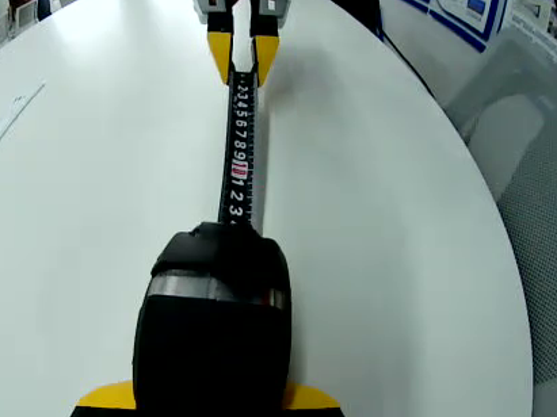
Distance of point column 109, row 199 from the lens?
~185 millimetres
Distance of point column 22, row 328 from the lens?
~116 millimetres
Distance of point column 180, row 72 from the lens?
~311 millimetres
